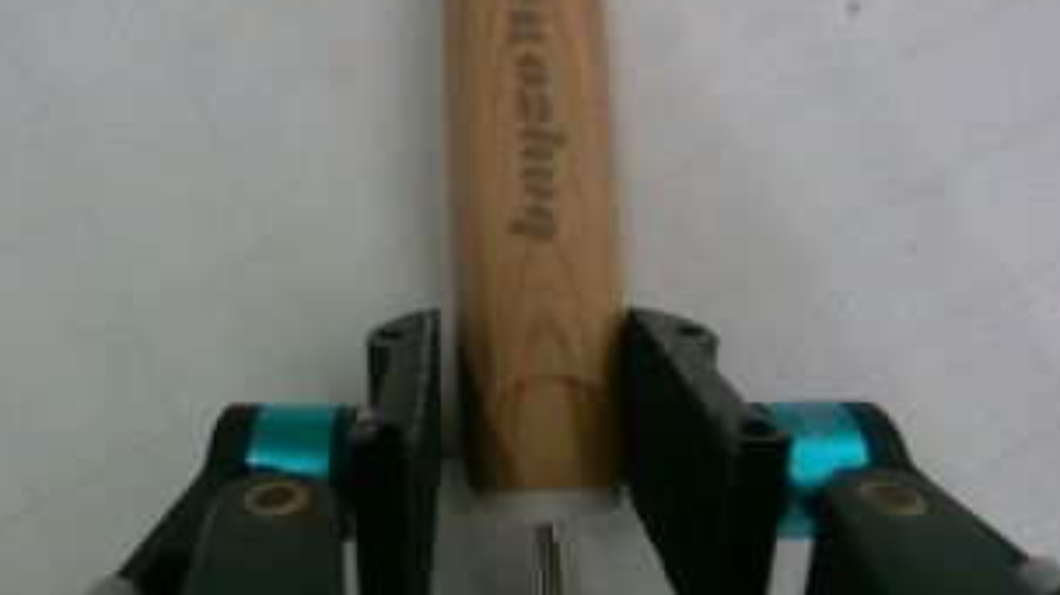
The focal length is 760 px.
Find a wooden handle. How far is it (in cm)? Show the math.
Location: (540, 309)
Endpoints: (451, 212), (615, 204)
Apparent size = √((615 - 451)² + (212 - 204)²) = 164 px
Real size ≈ 2.0 cm
Distance = focal length × real size / apparent size = 760 × 2.0 / 164 = 9.3 cm
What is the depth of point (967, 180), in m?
0.114
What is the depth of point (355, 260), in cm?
11.7
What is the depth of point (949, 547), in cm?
5.7
